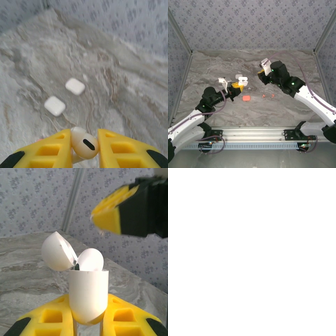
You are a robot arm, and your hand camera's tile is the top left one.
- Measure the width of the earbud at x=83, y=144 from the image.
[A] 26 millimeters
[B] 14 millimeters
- [B] 14 millimeters
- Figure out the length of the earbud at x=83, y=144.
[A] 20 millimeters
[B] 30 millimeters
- [A] 20 millimeters
